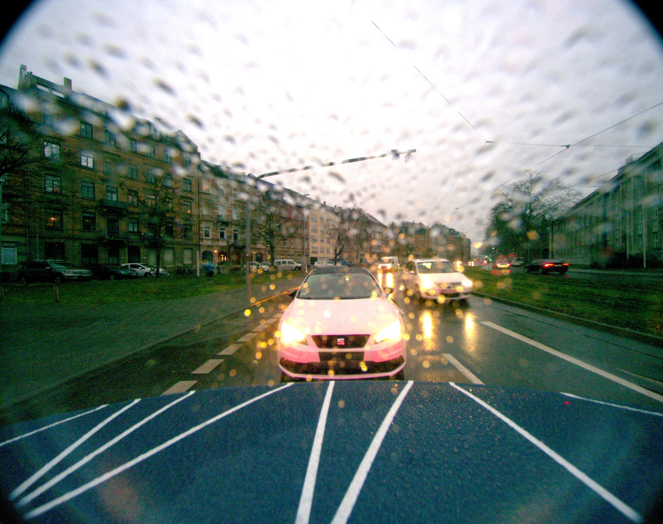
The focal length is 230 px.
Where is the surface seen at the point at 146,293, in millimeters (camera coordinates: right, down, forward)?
(-9650, 1476, 12072)

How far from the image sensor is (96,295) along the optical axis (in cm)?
1098

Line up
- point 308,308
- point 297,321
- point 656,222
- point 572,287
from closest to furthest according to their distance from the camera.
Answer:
1. point 297,321
2. point 308,308
3. point 572,287
4. point 656,222

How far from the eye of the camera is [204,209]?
3692cm

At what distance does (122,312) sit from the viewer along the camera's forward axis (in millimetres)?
7599

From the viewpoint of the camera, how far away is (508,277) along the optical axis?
61.7 feet

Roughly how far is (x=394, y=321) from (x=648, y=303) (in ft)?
34.2

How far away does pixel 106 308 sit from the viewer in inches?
318

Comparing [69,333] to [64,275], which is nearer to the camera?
[69,333]

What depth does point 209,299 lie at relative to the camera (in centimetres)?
1031

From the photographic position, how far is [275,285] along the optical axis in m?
16.6

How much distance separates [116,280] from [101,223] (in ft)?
48.9

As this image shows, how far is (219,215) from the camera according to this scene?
38358 millimetres

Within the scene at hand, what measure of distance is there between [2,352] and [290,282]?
48.1 ft

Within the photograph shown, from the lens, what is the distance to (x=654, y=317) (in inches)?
228

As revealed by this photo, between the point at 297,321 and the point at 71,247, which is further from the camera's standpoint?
the point at 71,247

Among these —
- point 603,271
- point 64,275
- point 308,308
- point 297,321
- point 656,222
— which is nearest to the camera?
point 297,321

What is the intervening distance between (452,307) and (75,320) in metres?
11.5

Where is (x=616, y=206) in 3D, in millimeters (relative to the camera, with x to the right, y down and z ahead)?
(40417, -8208, 33196)

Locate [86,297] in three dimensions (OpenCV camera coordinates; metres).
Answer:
(-11.07, 1.50, 10.46)

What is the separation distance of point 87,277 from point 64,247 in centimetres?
1387

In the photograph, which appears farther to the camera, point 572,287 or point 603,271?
point 603,271

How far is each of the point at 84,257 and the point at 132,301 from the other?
25501mm
